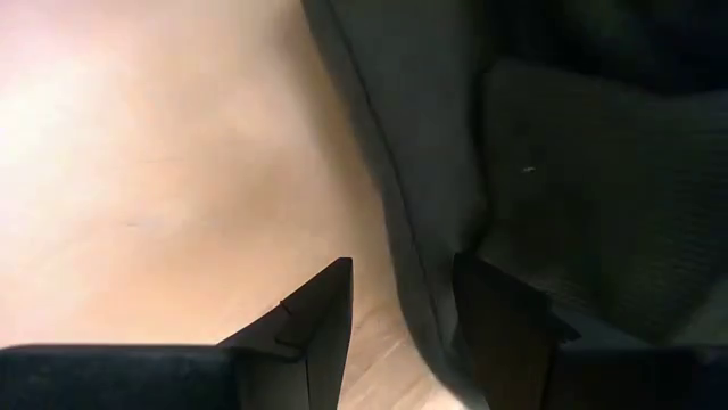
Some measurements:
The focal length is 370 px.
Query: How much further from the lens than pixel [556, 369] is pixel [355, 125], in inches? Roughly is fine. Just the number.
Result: 3
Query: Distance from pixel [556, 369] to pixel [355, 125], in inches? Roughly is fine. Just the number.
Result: 4
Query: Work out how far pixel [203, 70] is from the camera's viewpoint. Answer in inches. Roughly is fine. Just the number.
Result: 5
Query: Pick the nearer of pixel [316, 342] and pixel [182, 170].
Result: pixel [316, 342]
